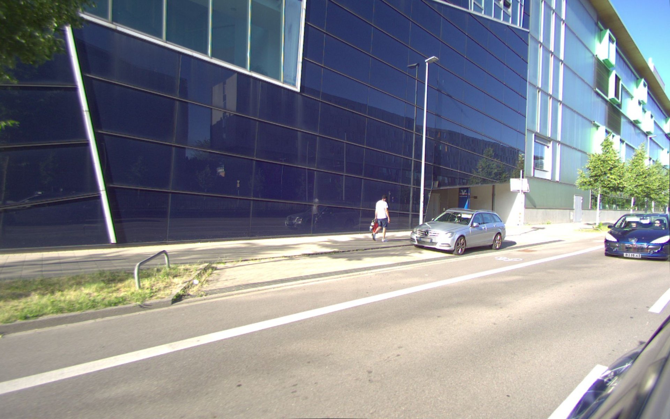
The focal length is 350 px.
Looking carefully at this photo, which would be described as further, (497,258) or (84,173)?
(497,258)

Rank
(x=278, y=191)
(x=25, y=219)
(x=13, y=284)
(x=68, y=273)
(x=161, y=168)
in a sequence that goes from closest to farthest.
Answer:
(x=13, y=284) → (x=68, y=273) → (x=25, y=219) → (x=161, y=168) → (x=278, y=191)

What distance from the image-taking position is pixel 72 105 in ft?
29.1

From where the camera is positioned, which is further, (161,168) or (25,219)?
(161,168)

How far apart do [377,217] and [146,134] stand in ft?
27.3

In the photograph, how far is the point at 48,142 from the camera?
28.0 ft

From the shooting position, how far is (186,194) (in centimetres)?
1067

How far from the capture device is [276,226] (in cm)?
1275

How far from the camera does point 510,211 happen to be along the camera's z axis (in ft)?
91.2

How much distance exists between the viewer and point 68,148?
8811 mm

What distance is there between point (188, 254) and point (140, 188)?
8.63 ft

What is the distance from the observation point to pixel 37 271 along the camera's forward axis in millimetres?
6651

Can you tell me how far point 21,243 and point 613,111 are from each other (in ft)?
184

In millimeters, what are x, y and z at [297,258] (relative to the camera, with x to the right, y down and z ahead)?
(-891, 1367, 9240)

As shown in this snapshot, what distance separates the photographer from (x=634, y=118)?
51.9 meters

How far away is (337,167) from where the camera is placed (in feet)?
47.9

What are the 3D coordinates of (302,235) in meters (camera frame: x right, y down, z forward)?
(-1.11, 1.11, 13.52)

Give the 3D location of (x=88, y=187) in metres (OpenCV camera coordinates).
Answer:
(-6.35, -0.46, 9.09)

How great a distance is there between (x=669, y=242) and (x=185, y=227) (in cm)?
1495

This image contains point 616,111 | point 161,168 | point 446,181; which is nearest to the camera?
point 161,168

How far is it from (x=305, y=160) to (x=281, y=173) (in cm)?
122

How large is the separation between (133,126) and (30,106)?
7.16ft

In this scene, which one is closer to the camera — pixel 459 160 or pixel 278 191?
pixel 278 191
